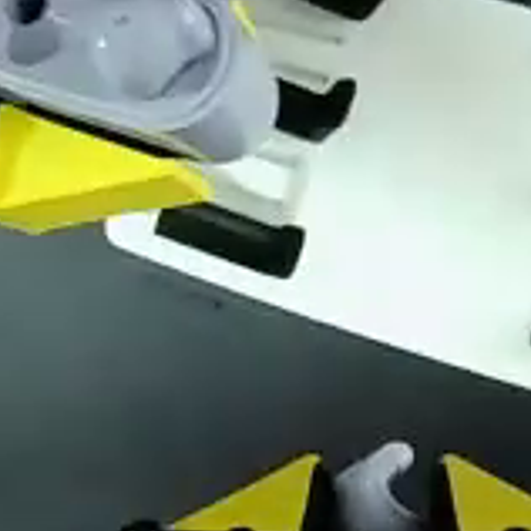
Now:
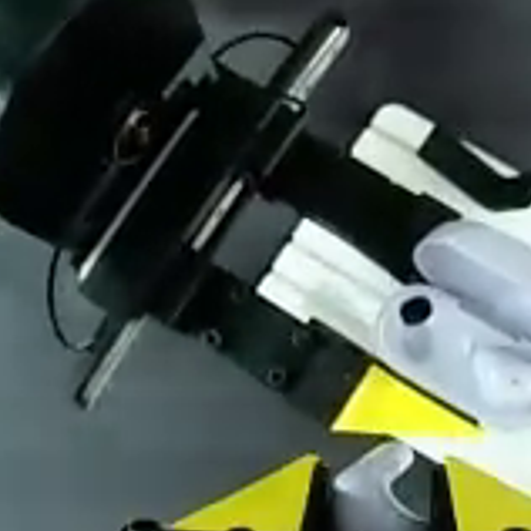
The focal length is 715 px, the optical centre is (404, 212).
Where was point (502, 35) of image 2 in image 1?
out of view
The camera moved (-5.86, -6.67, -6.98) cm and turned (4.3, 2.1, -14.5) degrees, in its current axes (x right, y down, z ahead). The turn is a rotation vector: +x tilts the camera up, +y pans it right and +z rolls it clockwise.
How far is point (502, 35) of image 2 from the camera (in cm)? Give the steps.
Match in image 1: out of view, so can't triangulate
Depth ≈ 43.6 cm
